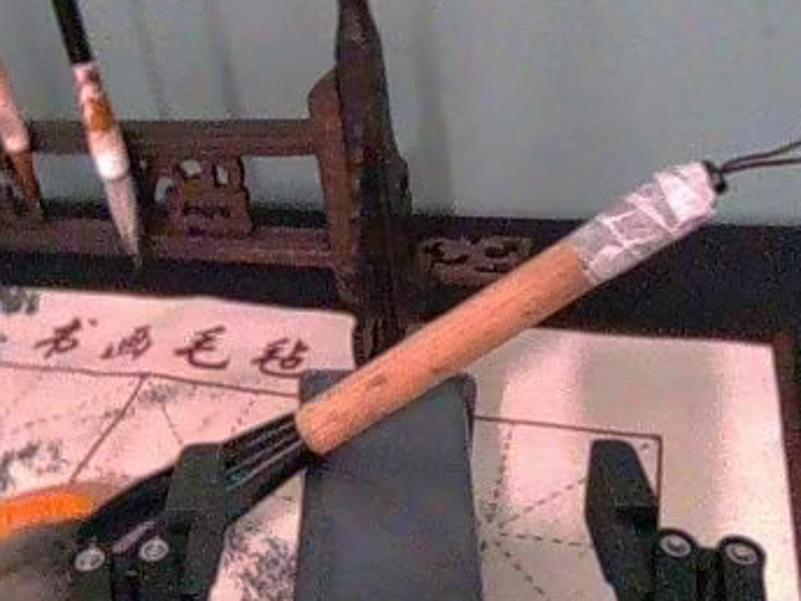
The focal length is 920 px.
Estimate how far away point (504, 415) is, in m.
0.334
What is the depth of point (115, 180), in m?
0.343
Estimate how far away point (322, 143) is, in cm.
32.0
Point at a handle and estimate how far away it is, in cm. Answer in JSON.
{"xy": [674, 203], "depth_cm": 19.4}
